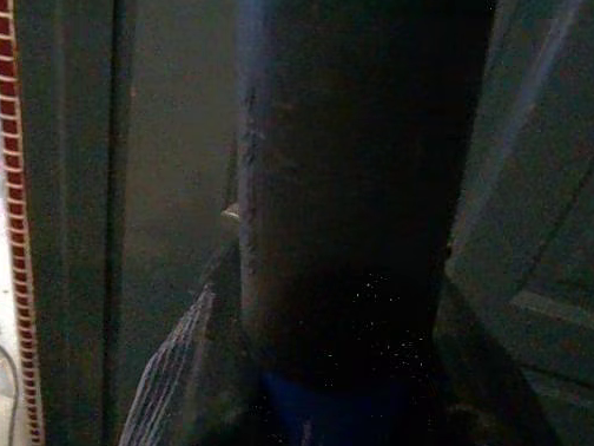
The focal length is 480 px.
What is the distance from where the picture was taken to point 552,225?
1.513 feet

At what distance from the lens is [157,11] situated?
1.404 feet

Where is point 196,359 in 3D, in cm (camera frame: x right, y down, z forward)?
(-1.3, 1.7, 6.0)

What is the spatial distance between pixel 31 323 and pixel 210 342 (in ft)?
2.051

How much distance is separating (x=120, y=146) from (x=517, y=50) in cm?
38.8

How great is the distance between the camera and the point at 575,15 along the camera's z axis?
380 mm

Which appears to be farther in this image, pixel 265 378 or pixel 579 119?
pixel 579 119

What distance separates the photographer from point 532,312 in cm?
50.8

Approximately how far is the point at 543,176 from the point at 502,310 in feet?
0.508

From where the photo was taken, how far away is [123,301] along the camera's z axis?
23.83 inches

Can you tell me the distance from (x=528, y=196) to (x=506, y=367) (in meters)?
0.434

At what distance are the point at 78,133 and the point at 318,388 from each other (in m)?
0.485

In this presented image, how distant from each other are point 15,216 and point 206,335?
1.729ft

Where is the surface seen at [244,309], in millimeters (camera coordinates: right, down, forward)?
(-7, 12, 63)

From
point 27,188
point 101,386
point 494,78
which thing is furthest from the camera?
point 101,386

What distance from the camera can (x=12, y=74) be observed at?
42.4cm

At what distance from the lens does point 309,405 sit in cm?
6.1

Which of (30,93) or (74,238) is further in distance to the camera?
(74,238)

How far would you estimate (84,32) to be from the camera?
1.405 ft

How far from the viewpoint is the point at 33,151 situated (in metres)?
0.468

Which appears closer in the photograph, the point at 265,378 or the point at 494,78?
the point at 265,378

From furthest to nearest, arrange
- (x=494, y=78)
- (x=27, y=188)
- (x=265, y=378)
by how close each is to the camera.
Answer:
(x=27, y=188), (x=494, y=78), (x=265, y=378)

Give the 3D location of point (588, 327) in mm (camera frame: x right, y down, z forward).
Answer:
(302, 108, 503)
